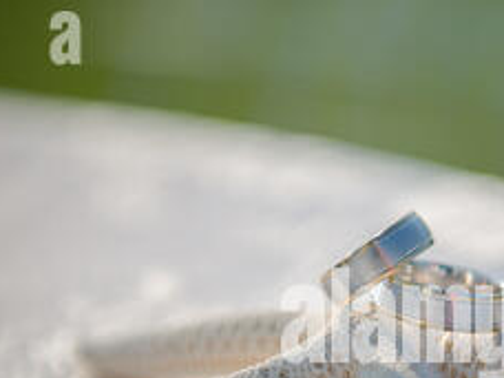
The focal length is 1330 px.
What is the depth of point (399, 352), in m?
0.208
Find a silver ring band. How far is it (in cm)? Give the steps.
Position in the image: (443, 297)
Edge pixels: (376, 286), (500, 303)
Span in the image = sqrt((500 - 376)**2 + (303 - 286)**2) = 125 px
Physical span ~ 2.0 cm
Distance = focal length * physical span / span in the image = 1330 * 2.0 / 125 = 21.3 cm
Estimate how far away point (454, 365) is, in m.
0.208
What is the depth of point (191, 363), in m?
0.232
